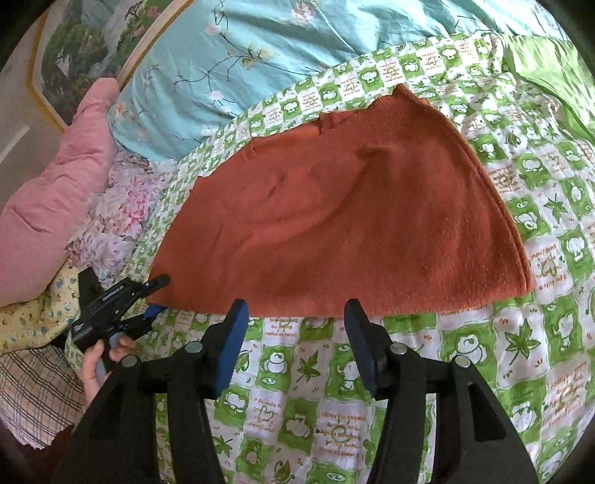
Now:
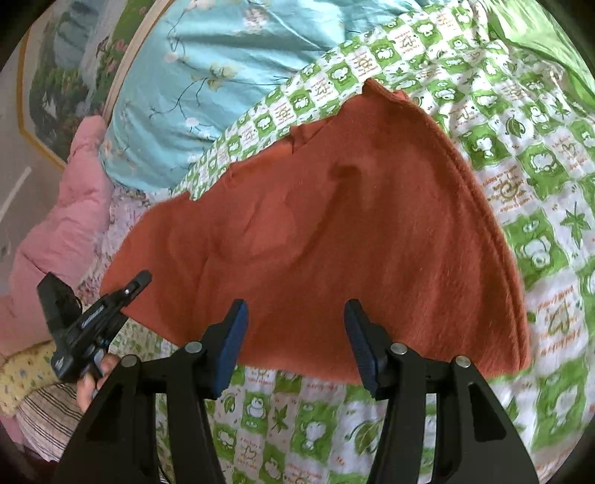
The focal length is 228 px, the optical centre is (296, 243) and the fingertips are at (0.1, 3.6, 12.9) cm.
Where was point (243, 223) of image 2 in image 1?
[265, 191]
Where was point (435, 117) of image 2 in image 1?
[452, 122]
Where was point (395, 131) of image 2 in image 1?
[419, 126]
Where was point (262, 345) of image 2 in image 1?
[284, 300]
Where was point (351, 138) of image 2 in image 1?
[378, 127]
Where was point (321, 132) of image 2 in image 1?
[349, 120]
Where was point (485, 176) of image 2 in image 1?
[487, 169]
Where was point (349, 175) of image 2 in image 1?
[375, 156]
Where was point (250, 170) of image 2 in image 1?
[274, 145]
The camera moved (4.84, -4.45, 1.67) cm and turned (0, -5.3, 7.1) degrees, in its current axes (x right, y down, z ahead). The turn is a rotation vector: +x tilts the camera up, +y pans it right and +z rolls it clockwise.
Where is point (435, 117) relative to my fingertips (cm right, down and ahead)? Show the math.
Same point in image 1: (452, 122)
Lens distortion: too large to triangulate
Depth: about 16.2 cm
Right of the camera: about 13.2 cm
Down from the camera: about -12.0 cm
From the fingertips = (right, down, depth) - fingertips = (13.2, -12.0, 16.2) - (0.1, 3.6, 12.9) = (13.1, -15.6, 3.3) cm
Between the fingers? no
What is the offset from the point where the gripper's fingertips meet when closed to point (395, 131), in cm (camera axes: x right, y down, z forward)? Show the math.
Same point in image 1: (419, 126)
Lens distortion: too large to triangulate
Depth: about 16.8 cm
Right of the camera: about 8.7 cm
Down from the camera: about -9.8 cm
From the fingertips = (right, down, depth) - fingertips = (8.7, -9.8, 16.8) - (0.1, 3.6, 12.9) = (8.6, -13.4, 3.9) cm
Between the fingers? no
